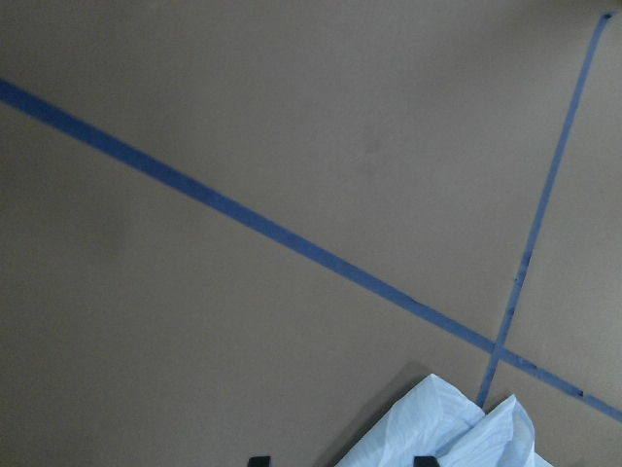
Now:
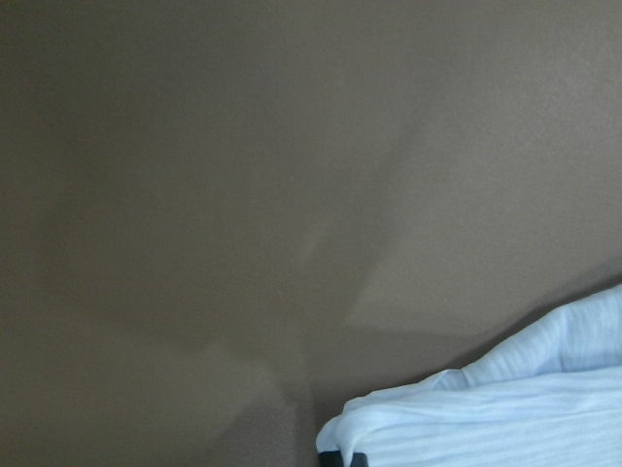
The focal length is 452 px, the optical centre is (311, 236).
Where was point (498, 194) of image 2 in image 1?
[244, 436]
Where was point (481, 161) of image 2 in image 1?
[225, 421]
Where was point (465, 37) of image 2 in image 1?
[188, 343]
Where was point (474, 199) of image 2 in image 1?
[227, 448]
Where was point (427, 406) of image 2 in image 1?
out of view
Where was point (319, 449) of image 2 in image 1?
out of view
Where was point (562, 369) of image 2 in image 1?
out of view
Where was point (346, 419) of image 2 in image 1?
out of view
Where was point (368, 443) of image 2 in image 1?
out of view
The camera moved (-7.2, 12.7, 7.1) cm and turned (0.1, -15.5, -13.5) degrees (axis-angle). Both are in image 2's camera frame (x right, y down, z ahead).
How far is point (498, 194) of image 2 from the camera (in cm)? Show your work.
In image 1: (244, 436)
Lens distortion: small
Without the rotation = (244, 436) rotated by (-0.1, 15.5, 13.5) degrees = (322, 427)
Parallax in y = 427 − 194 = 233 px
Pixels from centre = 427 − 236 = 191 px
Depth = (focal length × move down − pixels from centre × move ahead) ÷ parallax = (452 × 12.7 − 191 × 7.1) ÷ 233 = (5740.4 − 1356.1) ÷ 233 = 4384.3 ÷ 233 = 18.8 cm
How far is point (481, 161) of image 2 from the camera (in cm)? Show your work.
In image 1: (225, 421)
Lens distortion: small
Without the rotation = (225, 421) rotated by (-0.1, 15.5, 13.5) degrees = (307, 407)
Parallax in y = 407 − 161 = 246 px
Pixels from centre = 407 − 236 = 171 px
Depth = (focal length × move down − pixels from centre × move ahead) ÷ parallax = (452 × 12.7 − 171 × 7.1) ÷ 246 = (5740.4 − 1214.1) ÷ 246 = 4526.3 ÷ 246 = 18.4 cm
